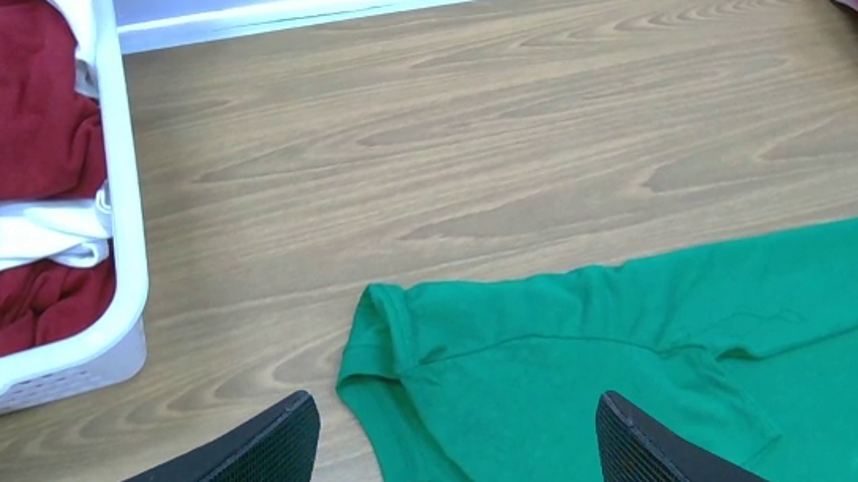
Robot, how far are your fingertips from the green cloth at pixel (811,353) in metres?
0.352
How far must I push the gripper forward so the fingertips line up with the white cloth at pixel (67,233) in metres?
0.191
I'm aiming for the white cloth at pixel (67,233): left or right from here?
left
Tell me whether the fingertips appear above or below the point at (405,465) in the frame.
above
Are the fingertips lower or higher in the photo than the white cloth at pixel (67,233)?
lower
